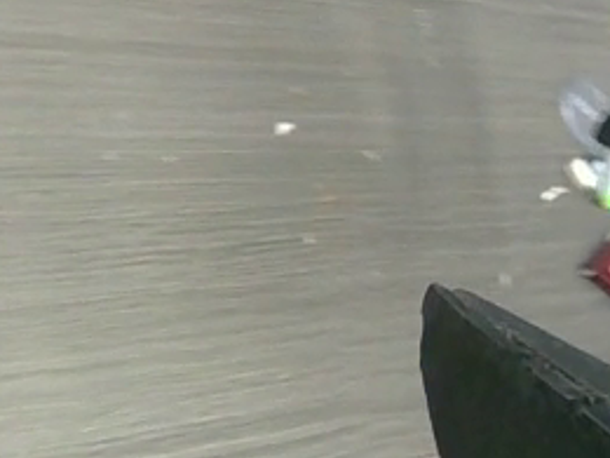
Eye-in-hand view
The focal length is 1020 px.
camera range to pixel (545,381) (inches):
4.4
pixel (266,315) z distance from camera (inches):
20.8
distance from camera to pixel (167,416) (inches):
18.8
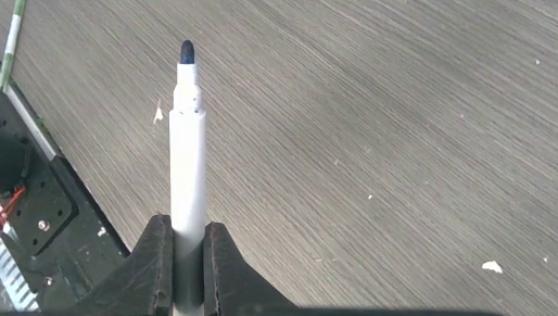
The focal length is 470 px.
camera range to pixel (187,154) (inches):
4.5
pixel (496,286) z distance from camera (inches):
11.8
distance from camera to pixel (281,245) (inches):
13.7
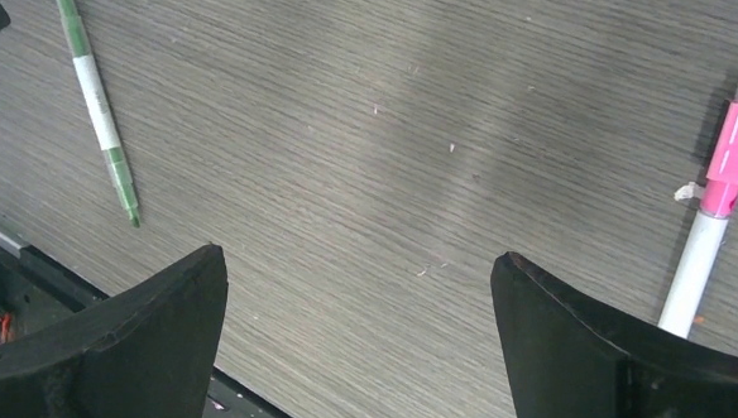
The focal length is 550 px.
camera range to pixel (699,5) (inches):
6.4
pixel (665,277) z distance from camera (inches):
7.5
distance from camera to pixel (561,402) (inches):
3.9
